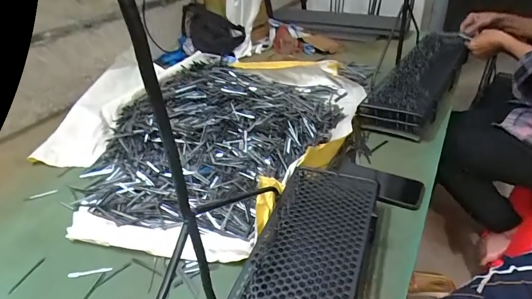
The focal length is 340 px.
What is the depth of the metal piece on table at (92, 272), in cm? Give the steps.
Edge pixels: (67, 276), (113, 269)
Real span ≈ 7.4 cm
Span in the image = √((113 - 67)² + (276 - 269)²) = 47 px
Distance = focal length × real span / span in the image = 340 × 7.4 / 47 = 53.5 cm
